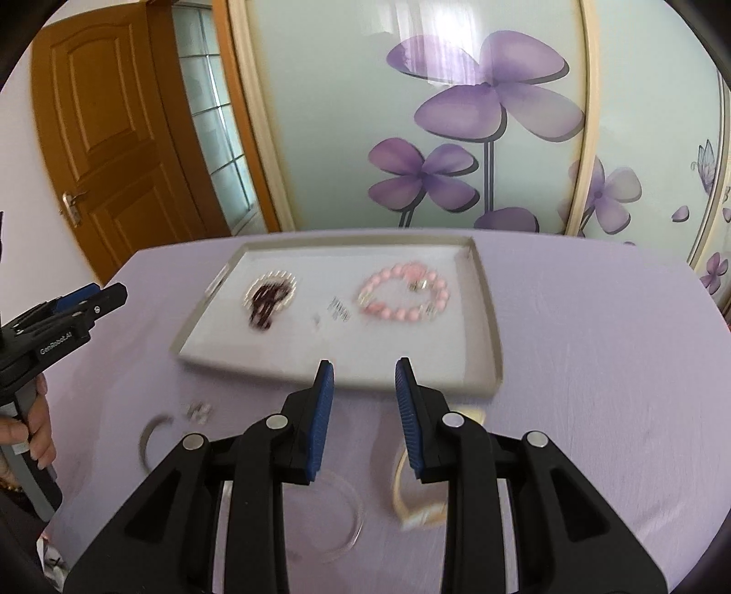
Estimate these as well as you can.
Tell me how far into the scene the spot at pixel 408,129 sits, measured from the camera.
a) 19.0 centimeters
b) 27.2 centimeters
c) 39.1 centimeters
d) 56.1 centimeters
d)
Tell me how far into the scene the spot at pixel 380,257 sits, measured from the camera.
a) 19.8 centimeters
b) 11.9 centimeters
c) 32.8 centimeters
c)
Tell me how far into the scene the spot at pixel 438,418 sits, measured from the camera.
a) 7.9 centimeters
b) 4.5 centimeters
a)
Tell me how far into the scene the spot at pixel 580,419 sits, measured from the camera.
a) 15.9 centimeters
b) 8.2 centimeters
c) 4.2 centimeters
a)
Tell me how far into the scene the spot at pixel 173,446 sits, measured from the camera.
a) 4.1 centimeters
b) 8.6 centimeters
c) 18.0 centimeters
c)
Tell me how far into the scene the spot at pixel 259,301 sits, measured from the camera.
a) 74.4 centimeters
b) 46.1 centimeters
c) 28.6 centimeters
c)
